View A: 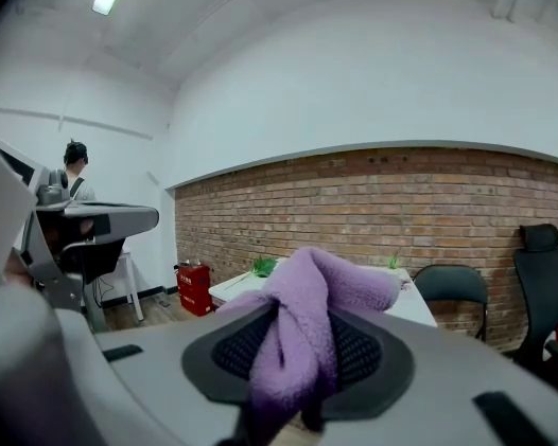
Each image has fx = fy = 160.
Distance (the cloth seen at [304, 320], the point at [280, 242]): 1058mm
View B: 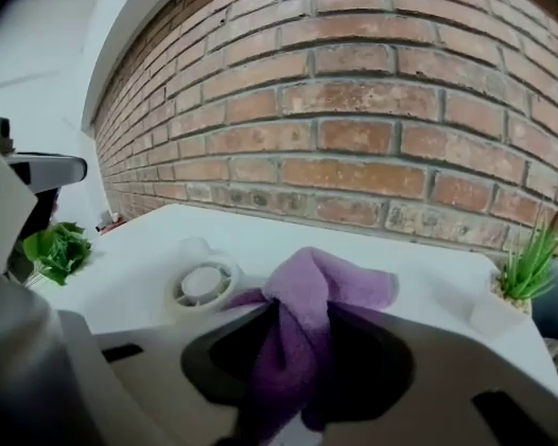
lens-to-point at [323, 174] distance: 242mm
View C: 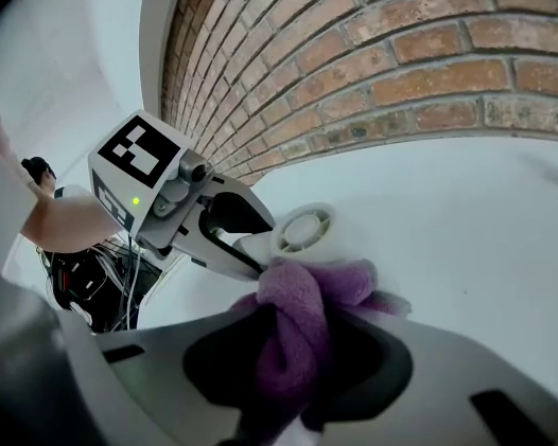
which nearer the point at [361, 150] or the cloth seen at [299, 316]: The cloth seen at [299, 316]
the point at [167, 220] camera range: 131mm
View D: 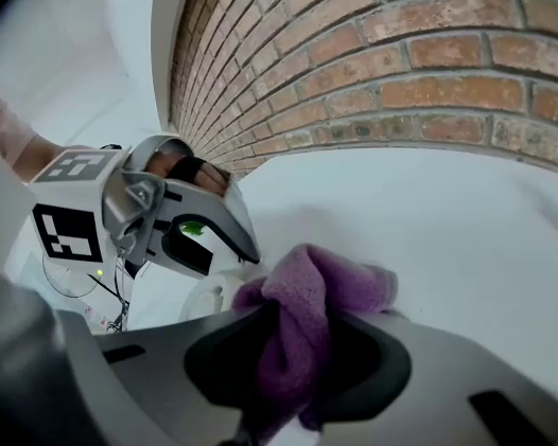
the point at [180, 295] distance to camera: 218mm
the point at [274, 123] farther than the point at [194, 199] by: 334mm
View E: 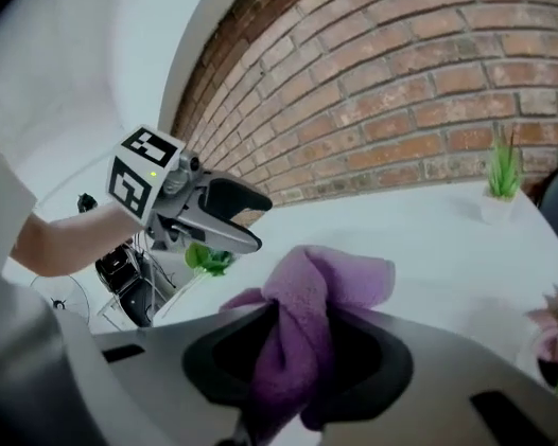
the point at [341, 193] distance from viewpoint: 457mm
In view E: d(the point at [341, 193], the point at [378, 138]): 193mm
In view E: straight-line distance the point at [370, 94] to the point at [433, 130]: 156mm
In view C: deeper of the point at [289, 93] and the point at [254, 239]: The point at [289, 93]
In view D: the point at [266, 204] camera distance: 300mm
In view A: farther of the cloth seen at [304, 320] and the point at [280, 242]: The point at [280, 242]
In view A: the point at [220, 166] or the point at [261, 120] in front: The point at [261, 120]
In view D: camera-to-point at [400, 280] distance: 97mm
